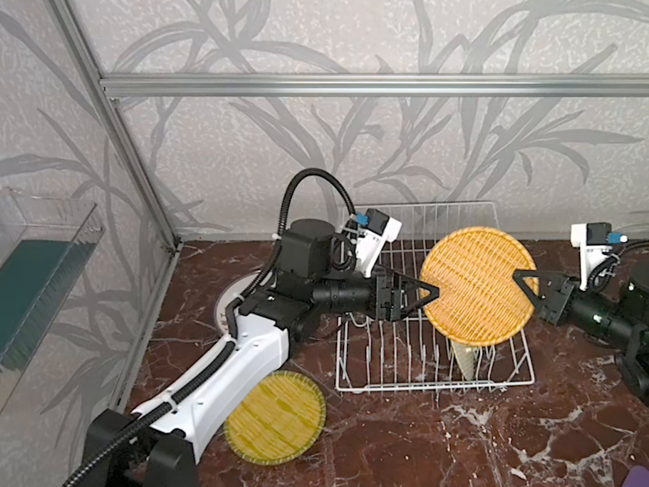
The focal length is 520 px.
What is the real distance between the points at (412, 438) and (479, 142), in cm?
60.6
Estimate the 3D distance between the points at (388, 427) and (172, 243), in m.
0.702
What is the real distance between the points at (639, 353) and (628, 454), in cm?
35.8
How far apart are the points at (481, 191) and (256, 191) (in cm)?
50.6
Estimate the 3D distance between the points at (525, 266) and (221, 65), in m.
0.657
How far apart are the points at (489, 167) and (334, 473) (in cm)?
69.6
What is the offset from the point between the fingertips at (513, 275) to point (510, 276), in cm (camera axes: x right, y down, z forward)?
-0.4, 0.1, 0.5
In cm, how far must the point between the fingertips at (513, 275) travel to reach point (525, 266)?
2.2
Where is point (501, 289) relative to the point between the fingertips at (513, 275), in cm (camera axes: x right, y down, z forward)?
-1.6, 2.1, 0.8
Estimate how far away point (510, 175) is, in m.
1.154
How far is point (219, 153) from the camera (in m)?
1.102
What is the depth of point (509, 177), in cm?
116.3
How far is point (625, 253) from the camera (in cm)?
68.7
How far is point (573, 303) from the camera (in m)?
0.702
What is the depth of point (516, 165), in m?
1.138
